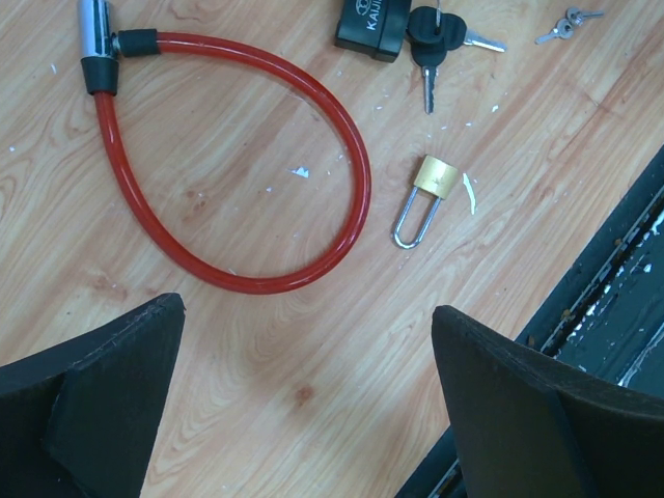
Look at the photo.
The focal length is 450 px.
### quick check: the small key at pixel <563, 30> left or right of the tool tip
right

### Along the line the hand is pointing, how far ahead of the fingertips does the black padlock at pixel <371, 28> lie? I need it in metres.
0.248 m

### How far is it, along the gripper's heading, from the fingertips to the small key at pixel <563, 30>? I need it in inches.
11.7 in

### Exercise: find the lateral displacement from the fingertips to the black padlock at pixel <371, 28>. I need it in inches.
right: 1.6 in

